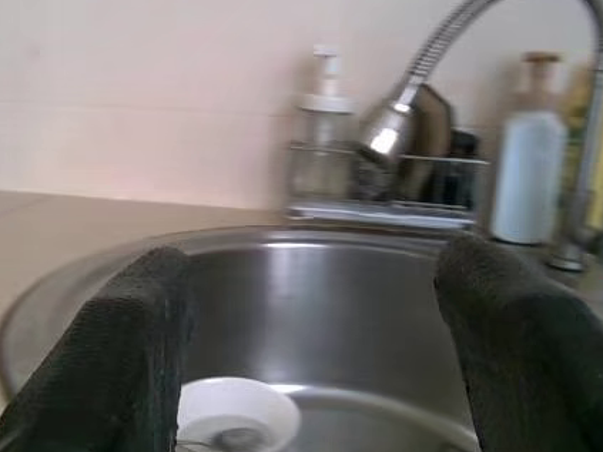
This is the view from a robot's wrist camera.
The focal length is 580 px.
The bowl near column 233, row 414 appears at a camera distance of 0.488 m.
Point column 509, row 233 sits 0.576 m from the camera.
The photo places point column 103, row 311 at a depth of 0.070 m.
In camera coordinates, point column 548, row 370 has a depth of 0.066 m.
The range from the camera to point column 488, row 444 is 0.083 m.
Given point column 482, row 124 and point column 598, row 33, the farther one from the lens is point column 482, row 124.
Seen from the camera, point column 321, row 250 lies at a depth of 0.546 m.
